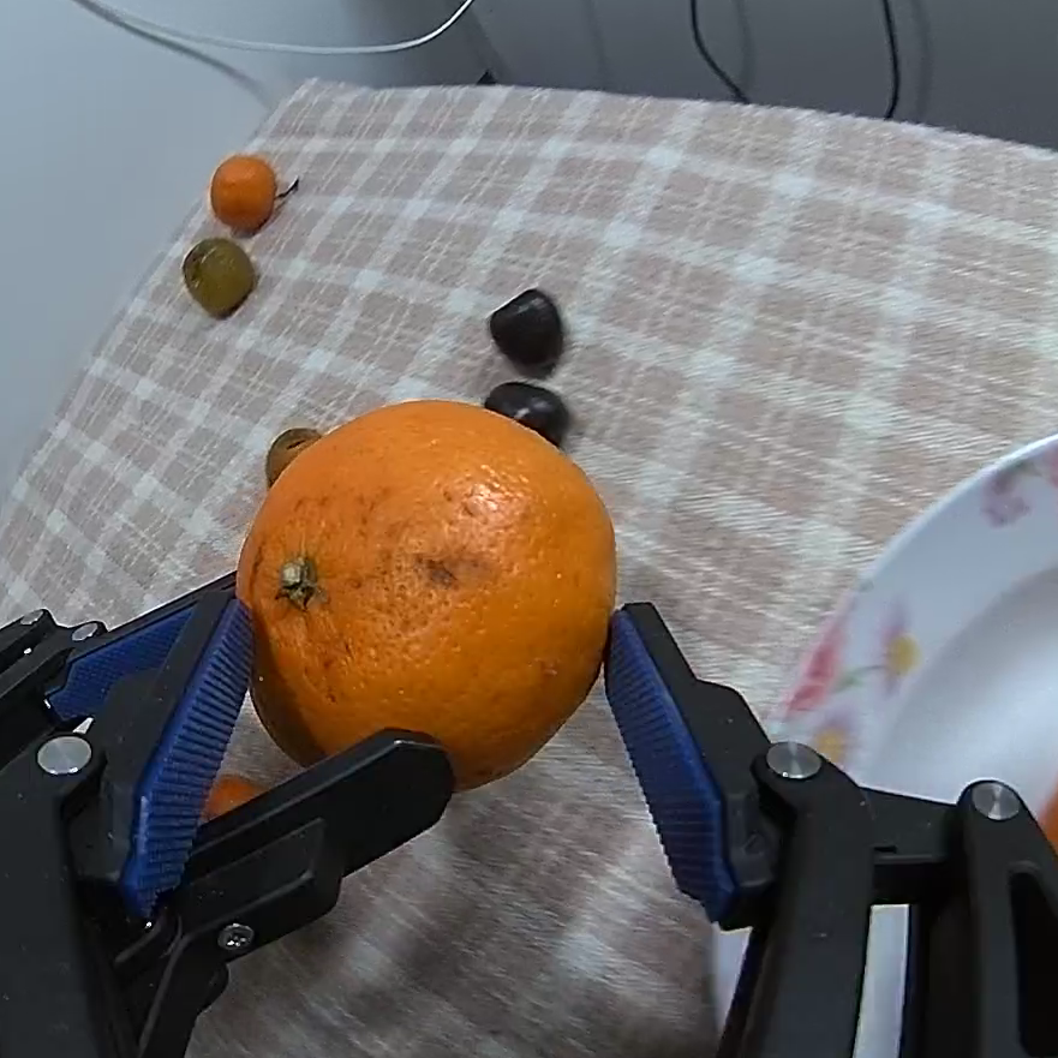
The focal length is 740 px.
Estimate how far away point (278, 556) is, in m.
0.120
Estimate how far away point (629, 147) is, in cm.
26.1
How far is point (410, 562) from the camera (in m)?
0.107
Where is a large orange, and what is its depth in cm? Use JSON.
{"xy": [429, 559], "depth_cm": 10.6}
